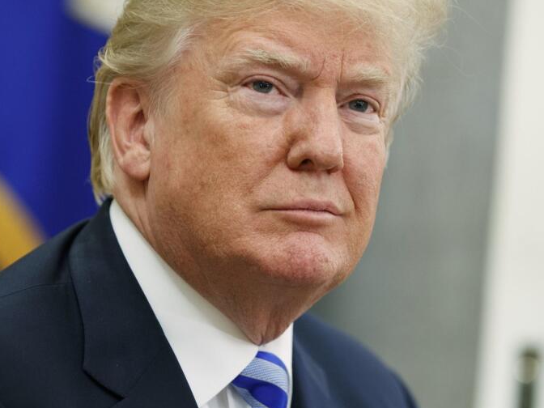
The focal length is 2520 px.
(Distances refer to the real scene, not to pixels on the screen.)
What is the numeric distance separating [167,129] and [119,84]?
19 centimetres

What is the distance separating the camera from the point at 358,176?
318 centimetres

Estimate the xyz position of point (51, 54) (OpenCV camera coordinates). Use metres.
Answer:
(-0.59, -0.40, 6.78)

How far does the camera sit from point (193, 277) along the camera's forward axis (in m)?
3.17

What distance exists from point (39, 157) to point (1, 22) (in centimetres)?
38

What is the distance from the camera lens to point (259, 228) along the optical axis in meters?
3.01

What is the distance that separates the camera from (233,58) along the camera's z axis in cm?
307

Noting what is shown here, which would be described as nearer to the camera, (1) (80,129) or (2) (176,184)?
(2) (176,184)

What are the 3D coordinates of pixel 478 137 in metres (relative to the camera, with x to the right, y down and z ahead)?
(0.64, -0.21, 7.79)

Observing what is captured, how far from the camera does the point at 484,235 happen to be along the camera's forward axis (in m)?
7.78

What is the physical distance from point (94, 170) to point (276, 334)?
1.41 feet

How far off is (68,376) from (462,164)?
5.02 metres

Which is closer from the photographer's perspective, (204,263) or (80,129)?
(204,263)

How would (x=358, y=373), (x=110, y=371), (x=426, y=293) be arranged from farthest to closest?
(x=426, y=293), (x=358, y=373), (x=110, y=371)

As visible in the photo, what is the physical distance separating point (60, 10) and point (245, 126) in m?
3.79

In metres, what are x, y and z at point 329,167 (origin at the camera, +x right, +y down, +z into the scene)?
(0.07, -0.04, 3.08)

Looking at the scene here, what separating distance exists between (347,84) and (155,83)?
256 millimetres

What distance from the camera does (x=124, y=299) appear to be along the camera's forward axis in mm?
3121

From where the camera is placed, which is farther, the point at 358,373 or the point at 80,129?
the point at 80,129

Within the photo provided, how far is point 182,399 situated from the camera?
9.84ft

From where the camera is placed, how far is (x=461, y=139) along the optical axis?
7.82 metres

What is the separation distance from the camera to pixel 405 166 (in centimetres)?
793

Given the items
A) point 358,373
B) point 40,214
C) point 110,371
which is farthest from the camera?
point 40,214
